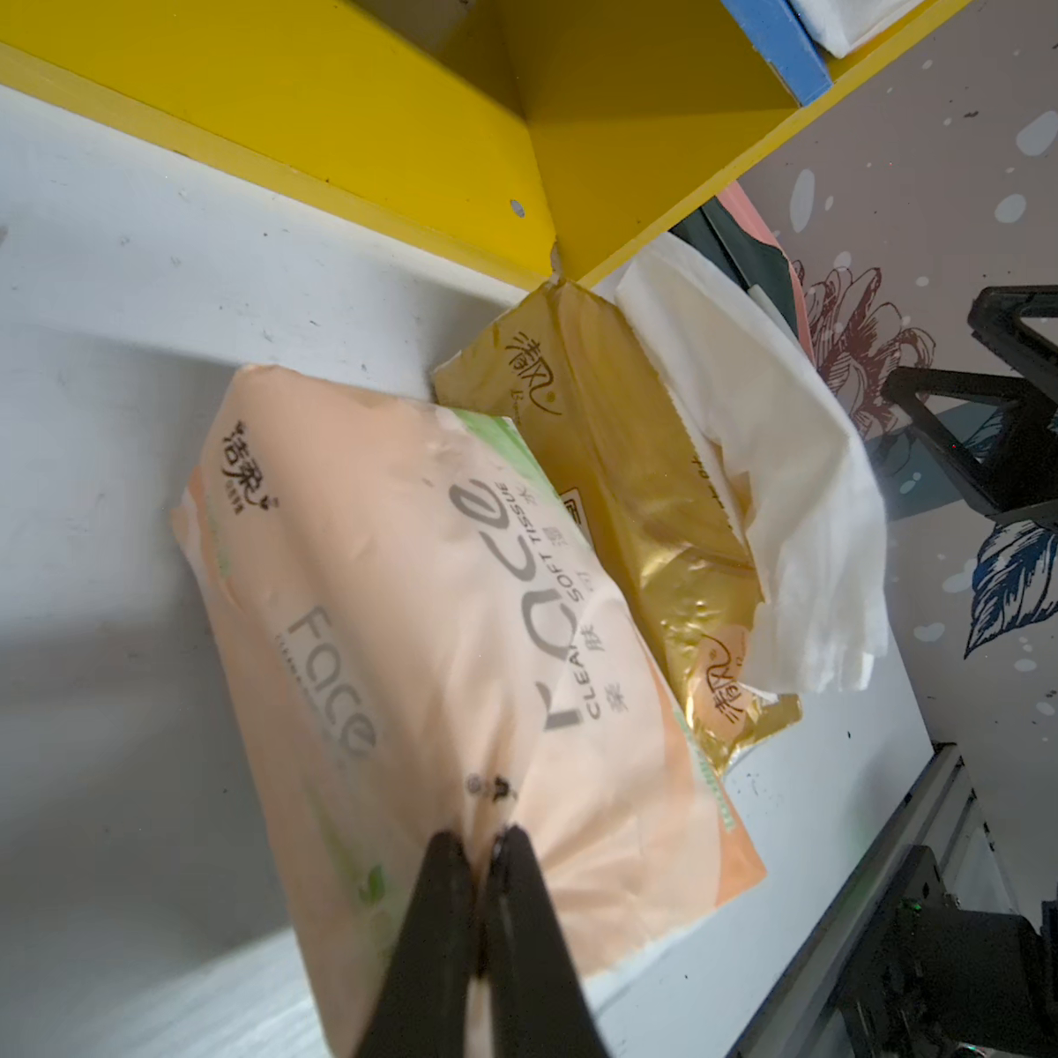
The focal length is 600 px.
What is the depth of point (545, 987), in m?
0.064
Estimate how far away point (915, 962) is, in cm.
34.2
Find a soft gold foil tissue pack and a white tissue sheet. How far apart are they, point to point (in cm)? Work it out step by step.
Soft gold foil tissue pack: pixel (557, 368), depth ≈ 19.5 cm
White tissue sheet: pixel (751, 394), depth ≈ 17.6 cm
Offset in the image plane ≈ 5.6 cm
Depth offset = 19.5 − 17.6 = 1.9 cm
Straight-line distance = √(offset in the image plane² + depth offset²) = √(5.6² + 1.9²) = 5.9 cm
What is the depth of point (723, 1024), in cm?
24.7
